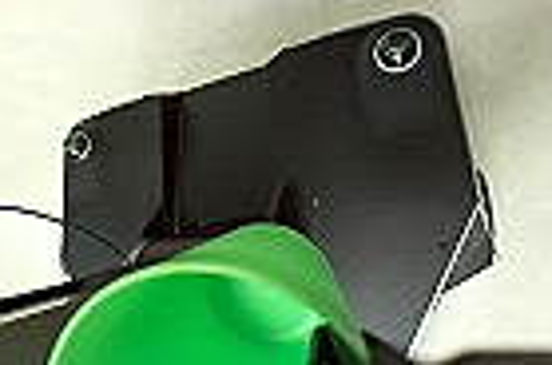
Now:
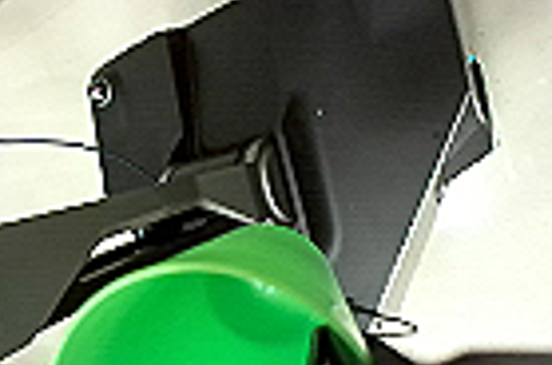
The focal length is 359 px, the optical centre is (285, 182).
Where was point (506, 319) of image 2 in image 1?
out of view
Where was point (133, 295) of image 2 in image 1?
on the gripper
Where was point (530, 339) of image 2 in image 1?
out of view
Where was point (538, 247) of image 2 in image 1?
out of view
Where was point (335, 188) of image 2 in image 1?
hidden
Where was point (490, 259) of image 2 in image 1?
out of view
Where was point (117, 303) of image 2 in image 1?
on the gripper
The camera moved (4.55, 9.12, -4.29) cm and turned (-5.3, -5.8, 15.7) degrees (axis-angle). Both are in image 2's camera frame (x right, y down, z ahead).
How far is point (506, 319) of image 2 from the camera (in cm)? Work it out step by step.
Match in image 1: out of view, so can't triangulate
Estimated depth: about 68.4 cm
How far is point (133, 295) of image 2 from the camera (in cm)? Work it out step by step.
Match in image 1: it moves with the camera, so can't triangulate
Estimated depth: about 13.6 cm
